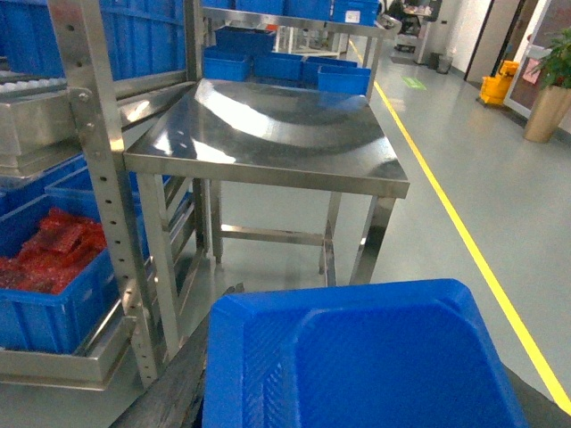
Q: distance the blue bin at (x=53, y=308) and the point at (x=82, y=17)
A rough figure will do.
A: 0.54 m.
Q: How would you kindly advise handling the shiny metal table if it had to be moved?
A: Please clear the way first and have two people lift it by its frame, rather than dragging it across the floor.
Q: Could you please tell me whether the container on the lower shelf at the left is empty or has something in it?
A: It has something red in it.
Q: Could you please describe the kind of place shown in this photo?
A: It appears to be an indoor work or storage area with metal furniture and a smooth grey floor marked with a yellow line.
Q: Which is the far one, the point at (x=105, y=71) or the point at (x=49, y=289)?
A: The point at (x=49, y=289).
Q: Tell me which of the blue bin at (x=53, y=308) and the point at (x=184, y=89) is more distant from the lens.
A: The point at (x=184, y=89).
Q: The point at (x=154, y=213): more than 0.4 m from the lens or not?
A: Yes.
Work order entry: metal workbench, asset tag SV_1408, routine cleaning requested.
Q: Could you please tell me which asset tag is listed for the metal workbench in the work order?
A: The asset tag listed for the metal workbench is SV_1408.
